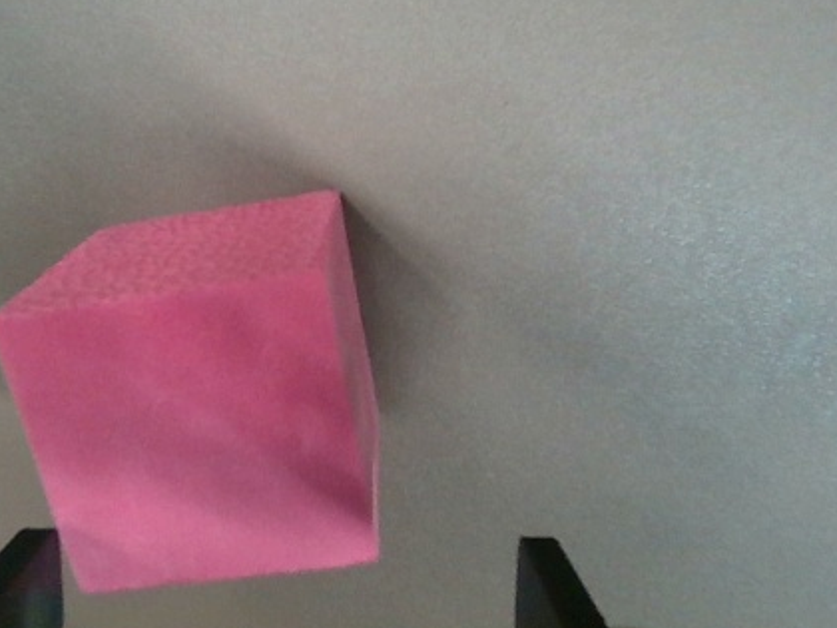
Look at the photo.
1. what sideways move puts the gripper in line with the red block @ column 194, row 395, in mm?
Left by 15 mm.
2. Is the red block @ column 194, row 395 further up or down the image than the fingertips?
Up.
